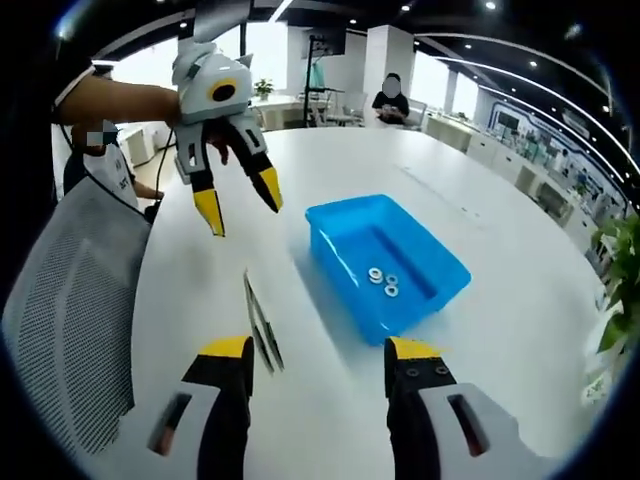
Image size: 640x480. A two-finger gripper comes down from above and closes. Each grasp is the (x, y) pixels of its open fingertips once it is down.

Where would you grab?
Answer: [[304, 268], [344, 248]]

